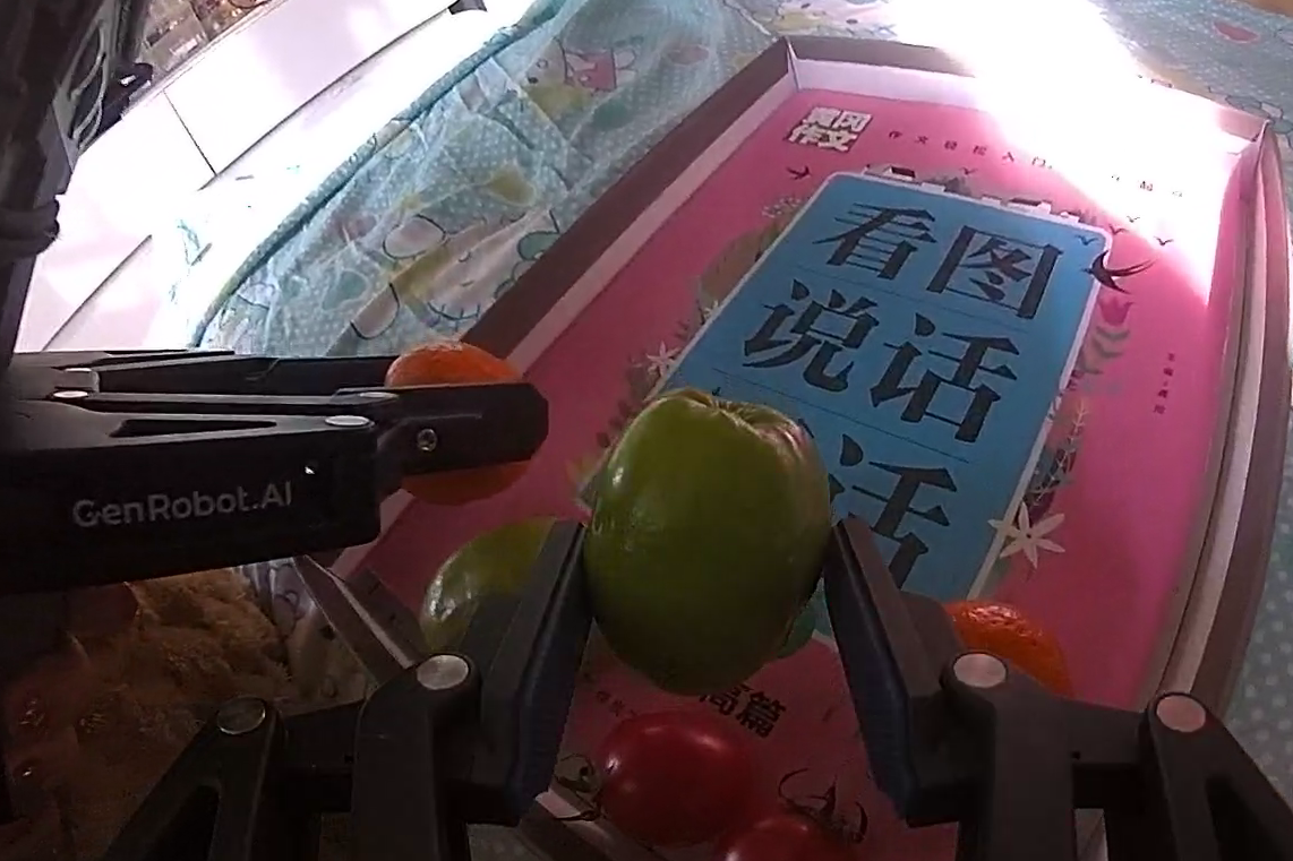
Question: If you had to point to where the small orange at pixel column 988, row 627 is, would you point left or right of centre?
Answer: right

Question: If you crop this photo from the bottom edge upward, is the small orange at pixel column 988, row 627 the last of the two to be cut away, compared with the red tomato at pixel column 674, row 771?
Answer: yes

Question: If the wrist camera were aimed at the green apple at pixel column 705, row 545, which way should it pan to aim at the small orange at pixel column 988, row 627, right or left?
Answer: right

